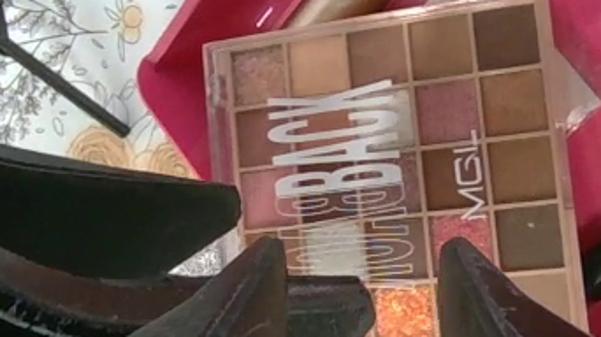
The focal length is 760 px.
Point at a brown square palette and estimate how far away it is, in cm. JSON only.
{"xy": [385, 114], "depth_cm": 22.2}
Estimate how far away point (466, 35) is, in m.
0.220
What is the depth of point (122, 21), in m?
0.351
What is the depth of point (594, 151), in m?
0.220
